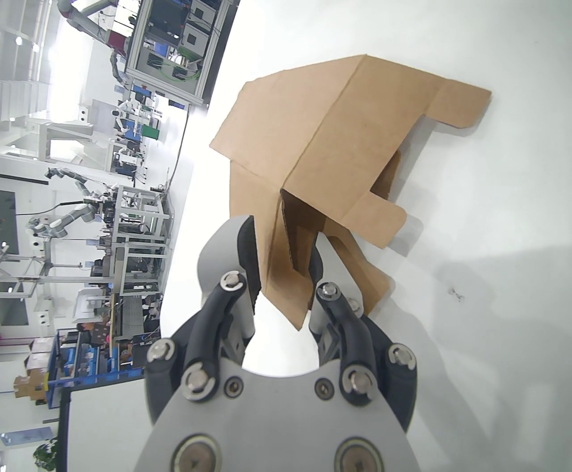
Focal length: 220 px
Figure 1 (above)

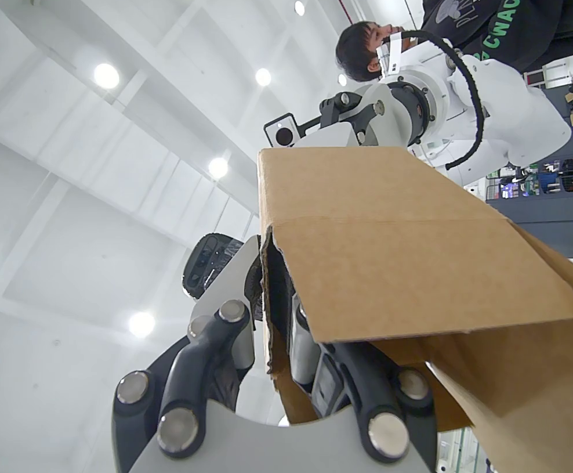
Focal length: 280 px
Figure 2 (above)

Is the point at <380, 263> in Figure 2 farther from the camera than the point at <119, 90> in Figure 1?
no
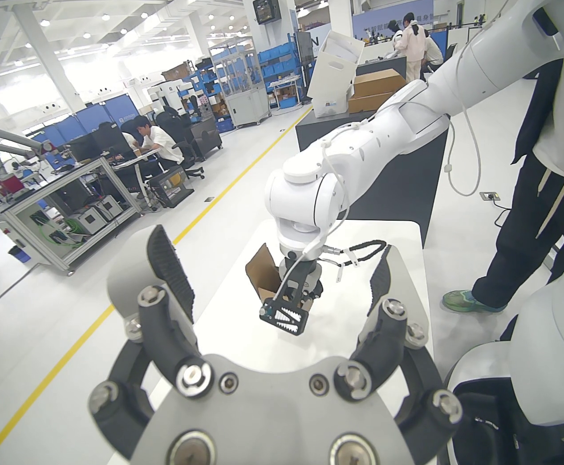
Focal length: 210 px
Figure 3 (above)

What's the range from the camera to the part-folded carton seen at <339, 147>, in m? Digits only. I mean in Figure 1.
0.11
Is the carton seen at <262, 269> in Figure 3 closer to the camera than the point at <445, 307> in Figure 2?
no
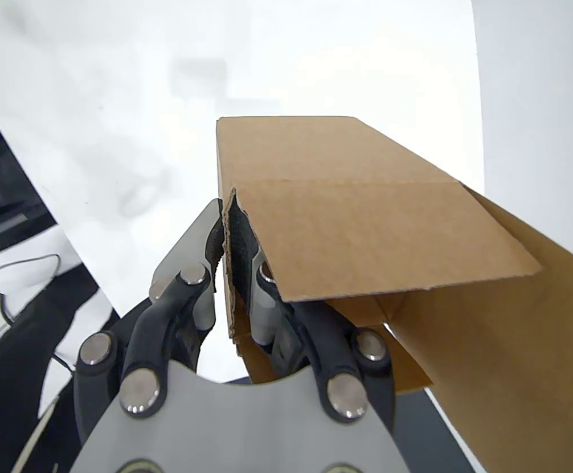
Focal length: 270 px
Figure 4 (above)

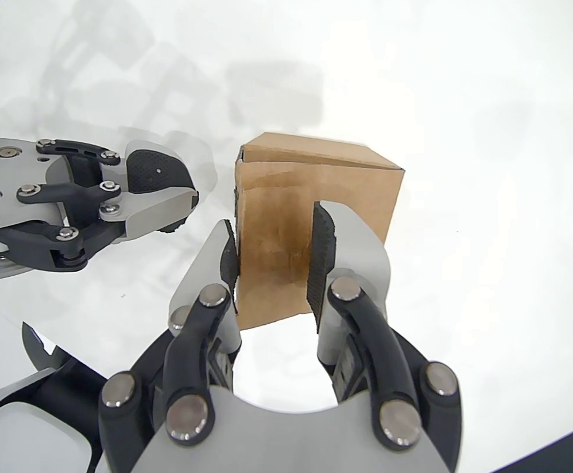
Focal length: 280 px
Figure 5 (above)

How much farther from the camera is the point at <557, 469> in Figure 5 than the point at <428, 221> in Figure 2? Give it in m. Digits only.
0.21
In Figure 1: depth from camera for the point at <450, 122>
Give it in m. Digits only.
0.09
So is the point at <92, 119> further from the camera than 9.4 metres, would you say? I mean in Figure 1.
no
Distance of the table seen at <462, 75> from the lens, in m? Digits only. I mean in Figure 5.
0.18
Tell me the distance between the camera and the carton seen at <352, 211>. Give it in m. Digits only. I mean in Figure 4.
0.09
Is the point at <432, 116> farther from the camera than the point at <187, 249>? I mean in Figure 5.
no
